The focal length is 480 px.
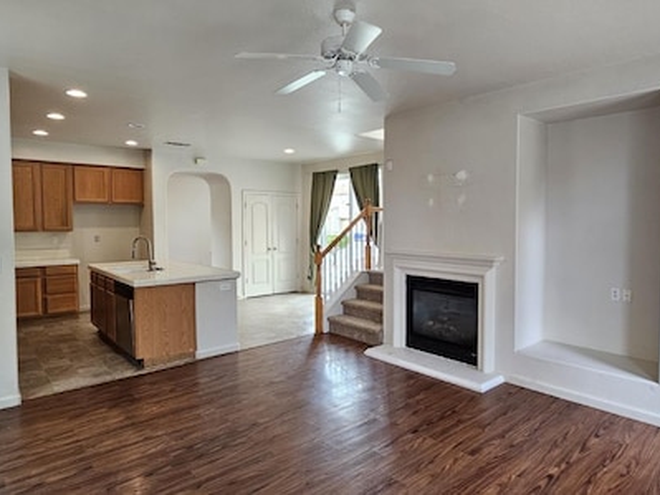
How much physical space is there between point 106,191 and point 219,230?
7.24ft

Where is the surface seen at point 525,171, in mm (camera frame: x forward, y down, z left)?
(4109, -664, -1706)

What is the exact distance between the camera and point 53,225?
722 cm

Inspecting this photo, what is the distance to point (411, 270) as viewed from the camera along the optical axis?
4928 millimetres

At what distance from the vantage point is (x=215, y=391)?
4161 mm

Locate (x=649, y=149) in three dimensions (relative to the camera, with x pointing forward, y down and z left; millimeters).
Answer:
(3728, -783, -2563)

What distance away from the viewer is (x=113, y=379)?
4.47 metres

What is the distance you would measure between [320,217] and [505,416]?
19.7ft

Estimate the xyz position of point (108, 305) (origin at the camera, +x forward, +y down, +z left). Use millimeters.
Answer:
(5445, 639, 2437)

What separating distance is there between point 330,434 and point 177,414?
3.95ft

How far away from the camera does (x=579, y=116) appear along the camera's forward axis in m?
4.03

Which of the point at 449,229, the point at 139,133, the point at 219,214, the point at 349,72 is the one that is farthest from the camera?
the point at 219,214

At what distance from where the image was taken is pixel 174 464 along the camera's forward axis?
9.65ft

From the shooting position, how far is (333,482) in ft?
8.84

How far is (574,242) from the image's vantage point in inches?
166

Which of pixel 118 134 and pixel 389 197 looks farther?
pixel 118 134

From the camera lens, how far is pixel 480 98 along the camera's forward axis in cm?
427

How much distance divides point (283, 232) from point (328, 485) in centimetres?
705

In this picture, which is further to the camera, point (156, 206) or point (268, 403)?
point (156, 206)

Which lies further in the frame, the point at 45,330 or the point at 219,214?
the point at 219,214

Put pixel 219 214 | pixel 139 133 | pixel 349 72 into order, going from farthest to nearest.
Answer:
pixel 219 214
pixel 139 133
pixel 349 72

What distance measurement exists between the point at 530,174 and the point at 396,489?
2.88m

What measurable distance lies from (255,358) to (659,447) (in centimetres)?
358
